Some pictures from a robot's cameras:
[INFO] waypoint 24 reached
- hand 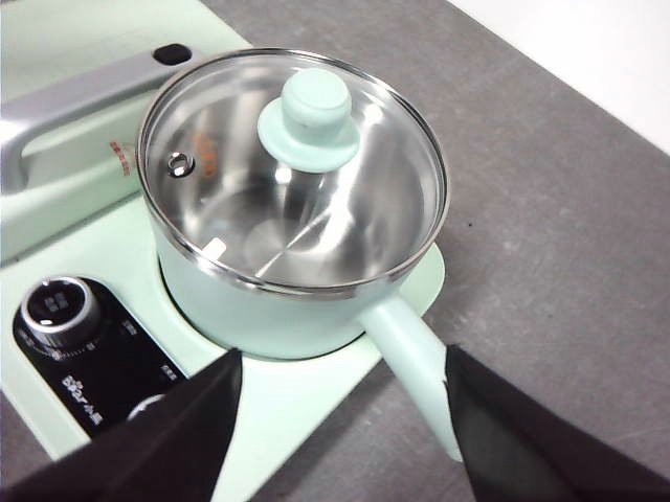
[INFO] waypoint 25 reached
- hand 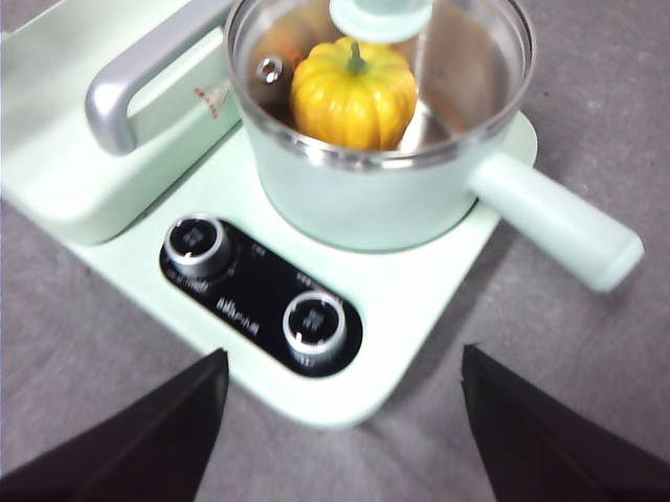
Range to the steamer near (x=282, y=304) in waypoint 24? 8.2 in
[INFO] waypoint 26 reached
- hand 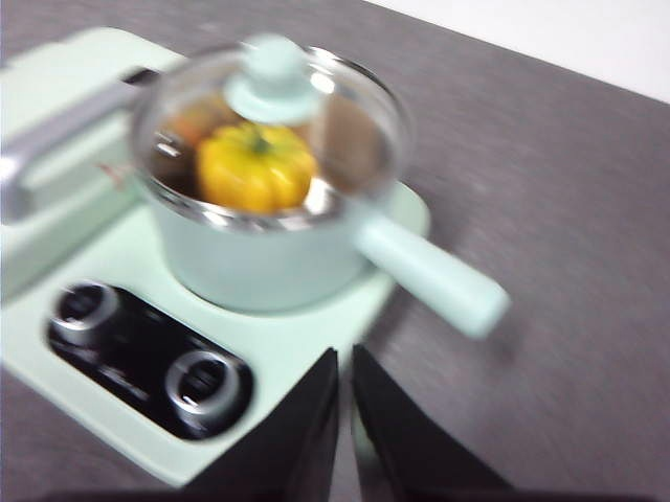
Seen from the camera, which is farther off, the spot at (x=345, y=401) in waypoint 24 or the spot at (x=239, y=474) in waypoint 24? the spot at (x=345, y=401) in waypoint 24
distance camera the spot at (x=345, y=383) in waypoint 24 10.8 in
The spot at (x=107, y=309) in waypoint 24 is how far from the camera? 10.4 in
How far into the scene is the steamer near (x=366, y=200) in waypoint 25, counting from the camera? 9.3 in
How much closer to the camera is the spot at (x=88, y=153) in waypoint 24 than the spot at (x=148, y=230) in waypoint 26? 1.9 in
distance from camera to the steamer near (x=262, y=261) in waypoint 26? 9.8 in
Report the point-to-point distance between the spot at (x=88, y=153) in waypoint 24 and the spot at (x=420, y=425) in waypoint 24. 10.8 in
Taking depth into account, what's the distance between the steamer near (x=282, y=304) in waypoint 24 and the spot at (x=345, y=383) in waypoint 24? 3.5 in
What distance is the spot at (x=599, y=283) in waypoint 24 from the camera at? 17.0 in
